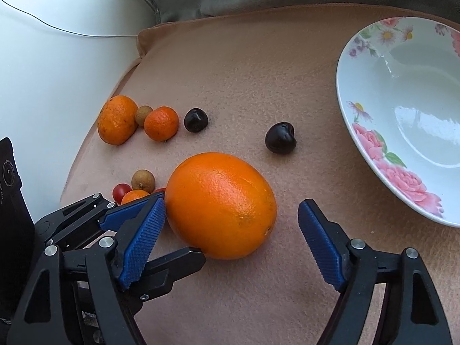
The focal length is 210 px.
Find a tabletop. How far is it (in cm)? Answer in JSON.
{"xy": [262, 73], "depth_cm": 20.8}
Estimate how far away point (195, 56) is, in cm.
29.0
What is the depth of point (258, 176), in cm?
11.9
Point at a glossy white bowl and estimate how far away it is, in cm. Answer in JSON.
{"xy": [364, 134], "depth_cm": 10.5}
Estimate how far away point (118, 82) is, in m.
0.386
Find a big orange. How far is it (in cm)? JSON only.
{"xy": [222, 206], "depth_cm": 10.2}
